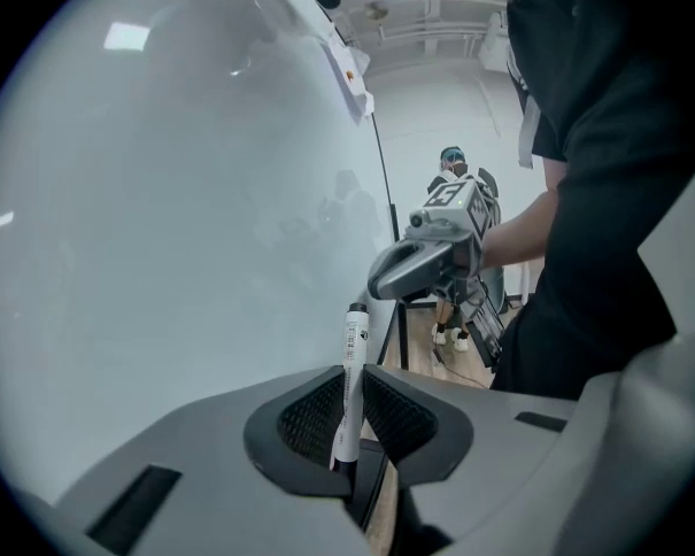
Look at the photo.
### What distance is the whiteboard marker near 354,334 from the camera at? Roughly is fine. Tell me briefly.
0.11 m.

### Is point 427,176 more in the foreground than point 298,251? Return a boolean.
false

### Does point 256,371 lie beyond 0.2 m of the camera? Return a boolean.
false

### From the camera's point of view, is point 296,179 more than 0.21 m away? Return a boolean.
false

